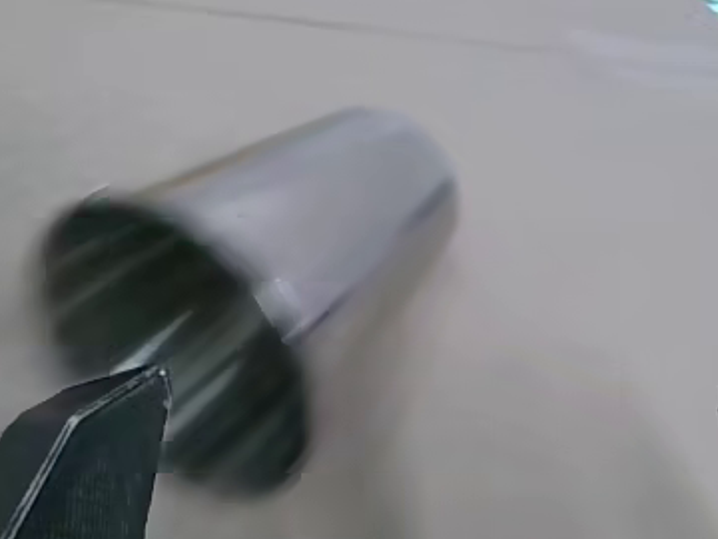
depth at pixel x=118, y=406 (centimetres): 8.4
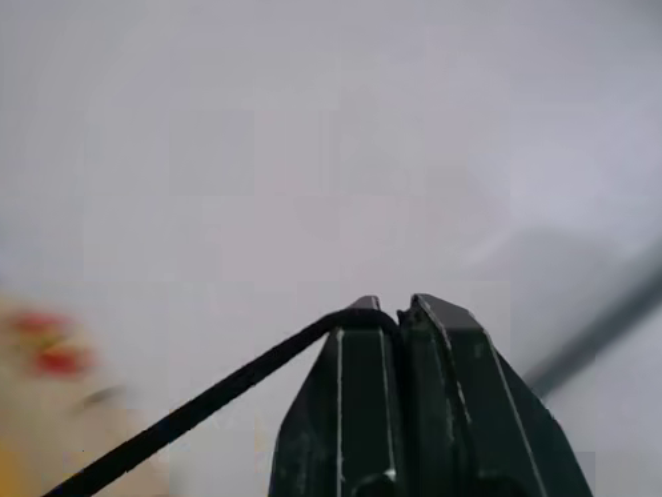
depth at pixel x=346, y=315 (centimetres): 8.7
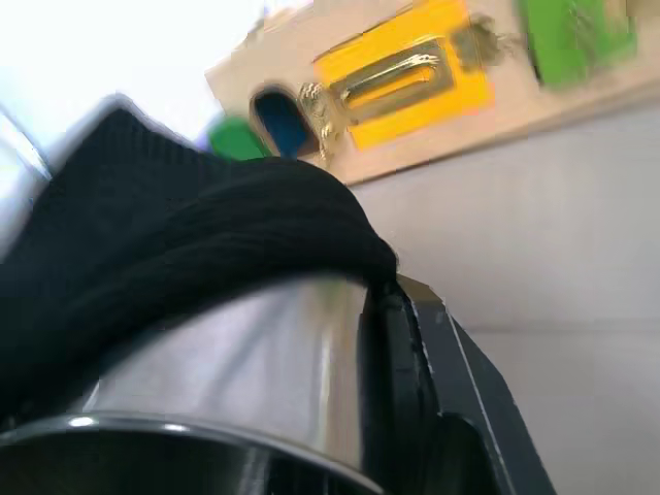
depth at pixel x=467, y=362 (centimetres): 6.5
